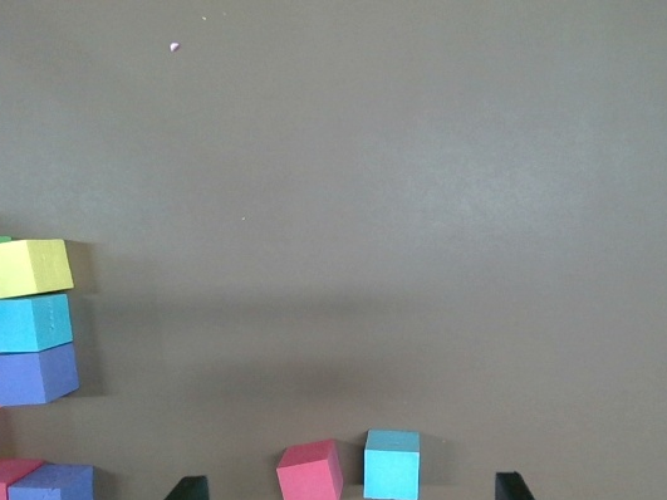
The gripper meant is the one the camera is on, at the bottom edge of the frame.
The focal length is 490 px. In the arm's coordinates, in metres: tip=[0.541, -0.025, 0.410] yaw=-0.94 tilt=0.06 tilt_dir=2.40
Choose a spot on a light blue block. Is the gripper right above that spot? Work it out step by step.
Light blue block: at (392, 451)
Where the gripper would land: (393, 309)
Error right in the picture ≈ -0.002 m
Error up in the picture ≈ -0.153 m
Picture right, in the arm's axes = (cos(yaw), sin(yaw)) = (cos(-0.94), sin(-0.94)) = (0.590, -0.808)
Picture up, in the arm's axes = (-sin(yaw), cos(yaw)) = (0.808, 0.590)
Move = error right × picture right + error up × picture up = -0.002 × (0.590, -0.808) + (-0.153) × (0.808, 0.590) = (-0.125, -0.089) m
Target = tip + move = (0.541, -0.025) + (-0.125, -0.089) = (0.416, -0.114) m
Distance to move = √((-0.125)² + (-0.089)²) = 0.153 m
Lined up (within 0.02 m)? 0.153 ≥ 0.02, so no
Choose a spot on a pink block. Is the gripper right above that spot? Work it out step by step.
Pink block: at (309, 470)
Where the gripper would land: (393, 309)
Error right in the picture ≈ -0.095 m
Error up in the picture ≈ -0.174 m
Picture right, in the arm's axes = (cos(yaw), sin(yaw)) = (cos(-0.94), sin(-0.94)) = (0.590, -0.808)
Picture up, in the arm's axes = (-sin(yaw), cos(yaw)) = (0.808, 0.590)
Move = error right × picture right + error up × picture up = -0.095 × (0.590, -0.808) + (-0.174) × (0.808, 0.590) = (-0.197, -0.026) m
Target = tip + move = (0.541, -0.025) + (-0.197, -0.026) = (0.344, -0.051) m
Distance to move = √((-0.197)² + (-0.026)²) = 0.199 m
Lined up (within 0.02 m)? 0.199 ≥ 0.02, so no
